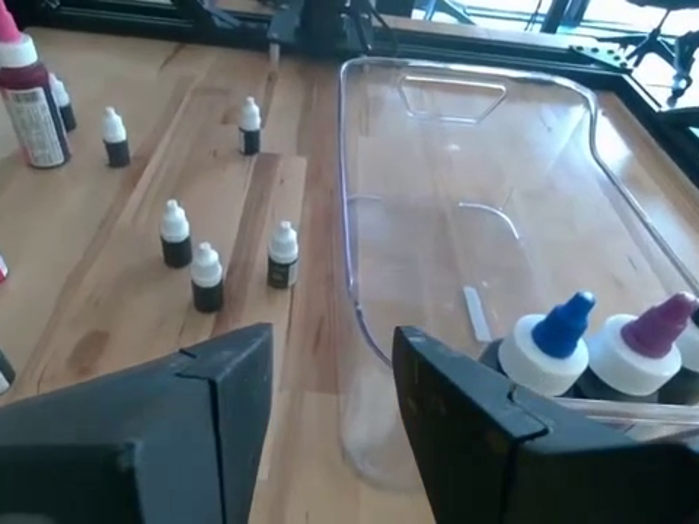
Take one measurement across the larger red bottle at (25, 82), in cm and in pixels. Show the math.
Real size ≈ 3.6 cm
Opposite edges: (0, 92), (49, 74)
Size in the image = √((49 − 0)² + (92 − 74)²) = 52 px
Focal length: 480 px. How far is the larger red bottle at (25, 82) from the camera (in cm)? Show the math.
Depth = focal length × real size ÷ size in the image = 480 × 3.6 ÷ 52 = 33.2 cm
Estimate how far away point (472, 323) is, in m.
0.30
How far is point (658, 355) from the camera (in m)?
0.17
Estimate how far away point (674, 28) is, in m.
2.63
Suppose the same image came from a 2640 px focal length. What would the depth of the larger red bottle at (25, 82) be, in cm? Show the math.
Depth = focal length × real size ÷ size in the image = 2640 × 3.6 ÷ 52 = 182.8 cm
